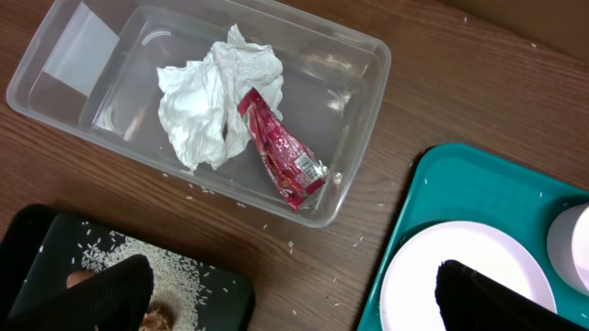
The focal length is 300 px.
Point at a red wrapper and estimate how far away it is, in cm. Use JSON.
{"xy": [295, 169], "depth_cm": 34.4}
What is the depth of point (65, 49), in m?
0.30
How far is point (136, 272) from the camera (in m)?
0.09
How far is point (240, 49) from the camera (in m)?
0.35
